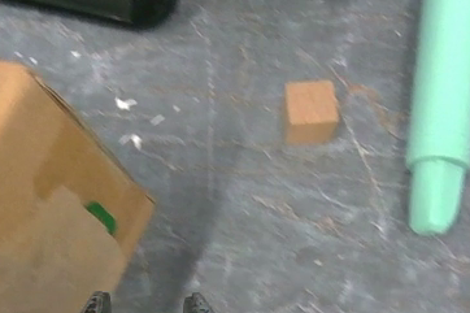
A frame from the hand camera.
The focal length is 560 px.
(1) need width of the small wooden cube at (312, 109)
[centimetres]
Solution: 2.8 centimetres.
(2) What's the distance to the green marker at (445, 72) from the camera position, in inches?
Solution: 11.4 inches.
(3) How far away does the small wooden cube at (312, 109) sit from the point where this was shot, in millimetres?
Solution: 295 millimetres.
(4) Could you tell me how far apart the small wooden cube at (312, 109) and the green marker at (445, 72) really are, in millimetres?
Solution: 71 millimetres.
